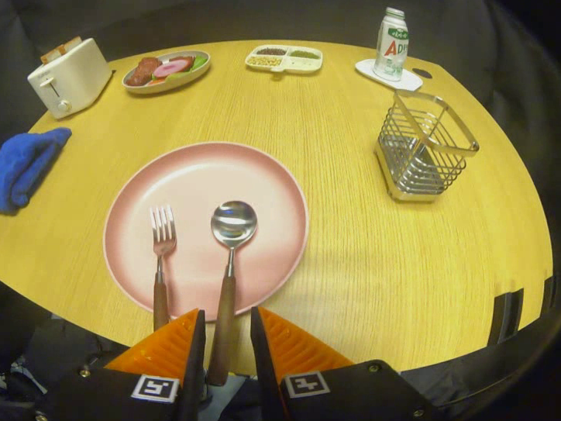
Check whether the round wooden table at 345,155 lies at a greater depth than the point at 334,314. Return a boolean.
true
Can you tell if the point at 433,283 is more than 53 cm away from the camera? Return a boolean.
false
